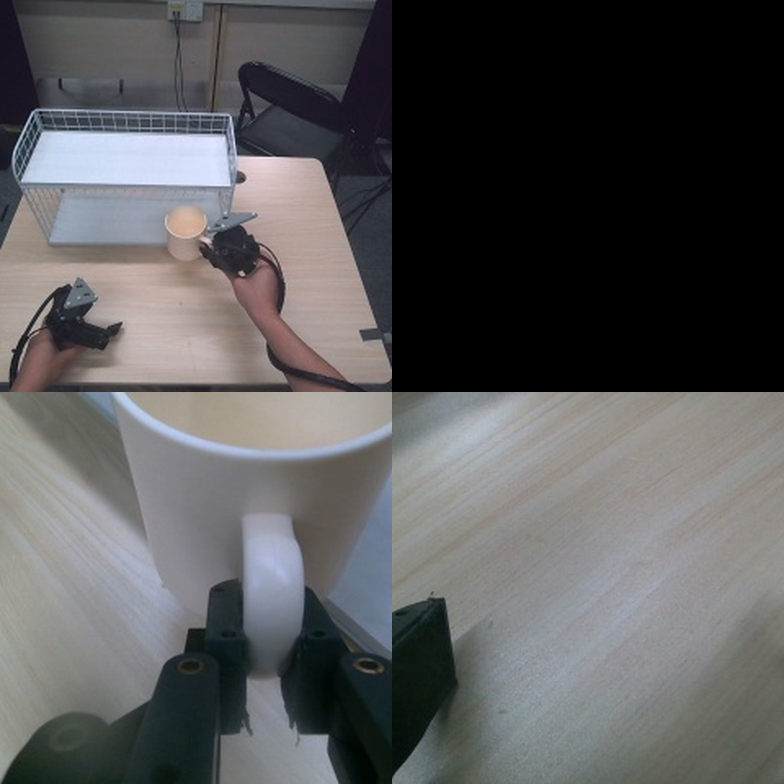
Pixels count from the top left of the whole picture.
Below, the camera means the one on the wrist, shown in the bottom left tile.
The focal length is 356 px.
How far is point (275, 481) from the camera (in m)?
0.074
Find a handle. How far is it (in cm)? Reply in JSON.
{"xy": [273, 589], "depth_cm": 7.2}
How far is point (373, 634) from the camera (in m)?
0.183
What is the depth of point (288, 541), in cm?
7.7
